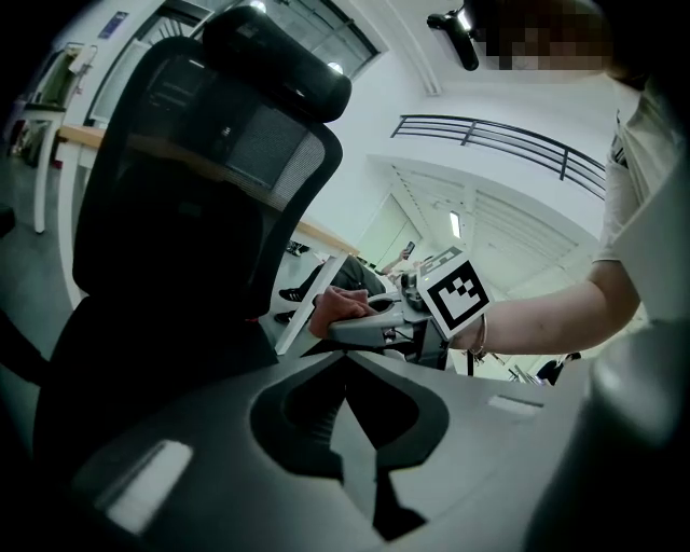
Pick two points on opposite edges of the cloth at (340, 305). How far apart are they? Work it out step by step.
Physical size ≈ 8.6 cm
Endpoints: (311, 321), (366, 292)
Apparent size = √((366 − 311)² + (321 − 292)²) = 62 px
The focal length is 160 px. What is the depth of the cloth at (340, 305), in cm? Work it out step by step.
Depth = focal length × physical size / apparent size = 160 × 8.6 / 62 = 22.2 cm
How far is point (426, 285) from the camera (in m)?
0.146
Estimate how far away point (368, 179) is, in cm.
309.7
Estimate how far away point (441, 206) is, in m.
3.335
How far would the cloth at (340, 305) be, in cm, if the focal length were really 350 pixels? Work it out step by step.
Depth = focal length × physical size / apparent size = 350 × 8.6 / 62 = 48.5 cm
